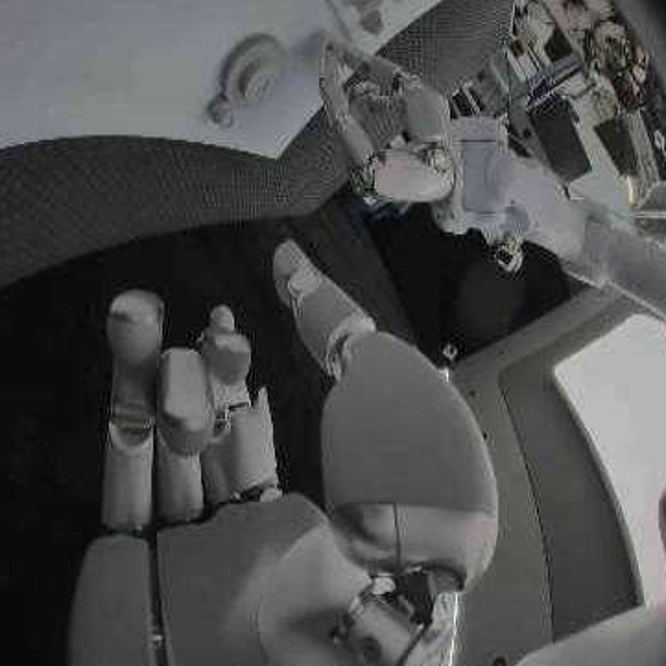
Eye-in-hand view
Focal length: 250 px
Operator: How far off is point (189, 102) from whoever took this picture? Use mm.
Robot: 148 millimetres.
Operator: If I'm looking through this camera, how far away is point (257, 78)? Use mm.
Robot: 158 millimetres.
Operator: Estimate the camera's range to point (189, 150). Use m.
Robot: 0.198 metres.
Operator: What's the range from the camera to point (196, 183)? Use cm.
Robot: 25.3 centimetres.
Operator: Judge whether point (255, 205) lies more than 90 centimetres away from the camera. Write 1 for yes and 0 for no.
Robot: 0
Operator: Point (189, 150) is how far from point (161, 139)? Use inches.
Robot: 1.6 inches.
